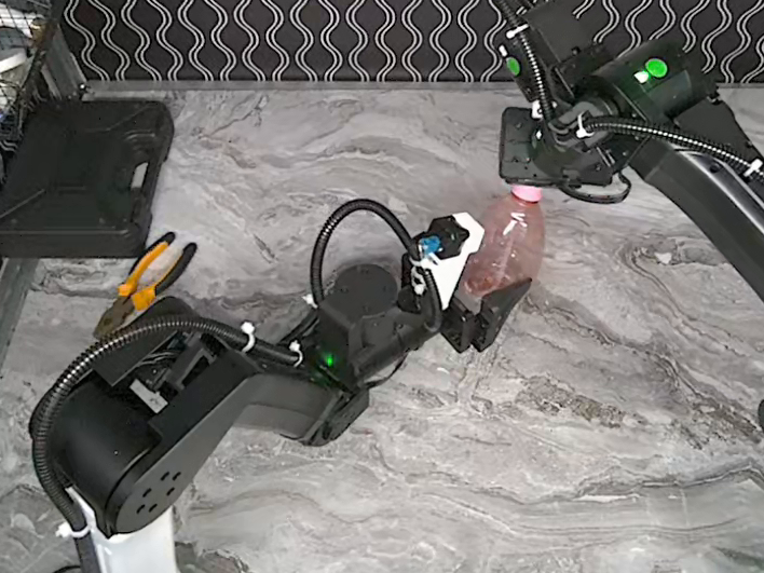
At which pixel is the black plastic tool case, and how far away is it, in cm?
(77, 176), 105.8 cm
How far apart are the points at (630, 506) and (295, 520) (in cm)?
35.5
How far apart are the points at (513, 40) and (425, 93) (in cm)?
61.3
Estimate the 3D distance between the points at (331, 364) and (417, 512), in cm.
21.7
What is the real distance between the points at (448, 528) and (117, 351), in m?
0.492
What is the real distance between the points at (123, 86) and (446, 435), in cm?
74.0
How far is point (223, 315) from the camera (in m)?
0.989
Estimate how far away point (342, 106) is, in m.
1.205
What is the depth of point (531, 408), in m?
0.917
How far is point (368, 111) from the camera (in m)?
1.203
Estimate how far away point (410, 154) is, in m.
1.159
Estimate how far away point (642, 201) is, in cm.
109.6
